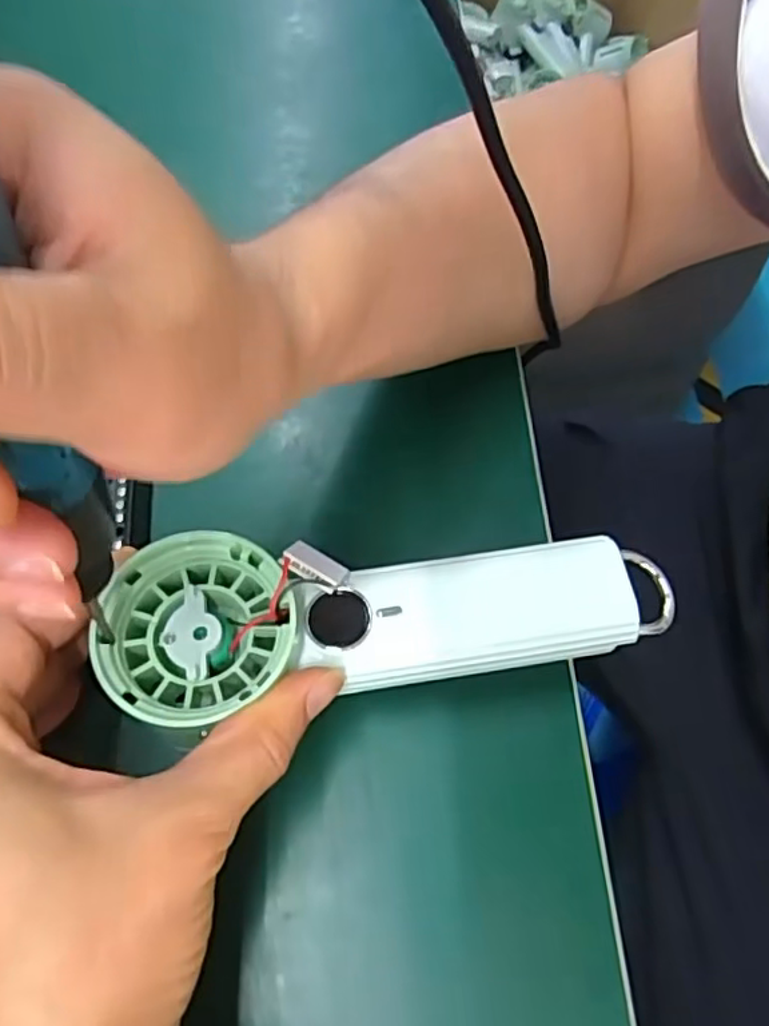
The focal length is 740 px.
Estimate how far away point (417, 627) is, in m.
0.23
